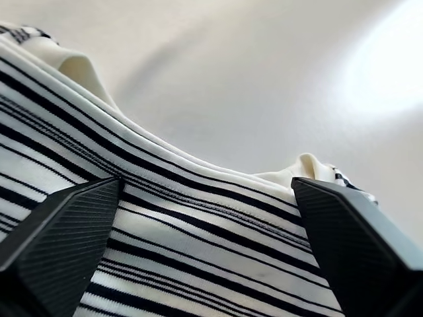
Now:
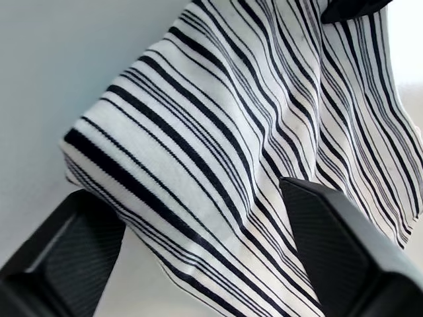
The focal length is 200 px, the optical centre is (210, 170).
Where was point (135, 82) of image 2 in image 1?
moved
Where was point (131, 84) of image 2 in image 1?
moved
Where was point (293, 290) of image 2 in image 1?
out of view
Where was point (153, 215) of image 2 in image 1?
moved
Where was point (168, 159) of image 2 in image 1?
moved
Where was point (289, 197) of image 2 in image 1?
on the gripper
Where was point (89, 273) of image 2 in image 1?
on the gripper
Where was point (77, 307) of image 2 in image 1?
on the gripper
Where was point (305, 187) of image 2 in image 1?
on the gripper
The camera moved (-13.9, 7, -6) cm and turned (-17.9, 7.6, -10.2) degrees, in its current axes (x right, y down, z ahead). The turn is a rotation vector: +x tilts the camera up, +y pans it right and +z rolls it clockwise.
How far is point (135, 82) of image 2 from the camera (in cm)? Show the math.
In image 1: it moved, so can't triangulate
Estimated depth ≈ 7.5 cm
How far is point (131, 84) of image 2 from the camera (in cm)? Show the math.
In image 1: it moved, so can't triangulate
Estimated depth ≈ 7.4 cm
